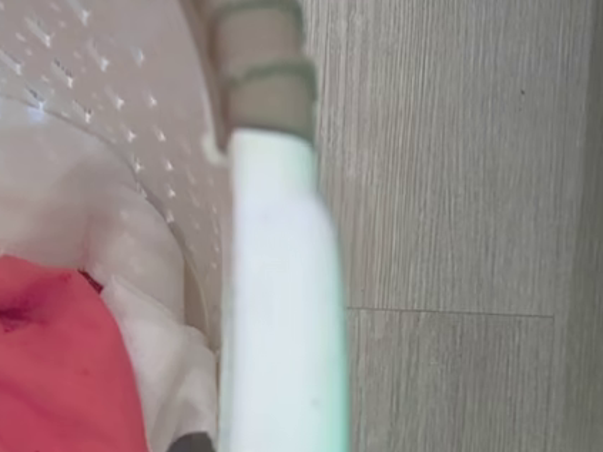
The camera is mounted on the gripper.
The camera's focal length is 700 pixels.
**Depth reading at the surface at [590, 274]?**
The depth is 0.381 m.

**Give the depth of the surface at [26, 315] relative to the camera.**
Maybe 0.175 m.

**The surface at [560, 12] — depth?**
Approximately 0.409 m.

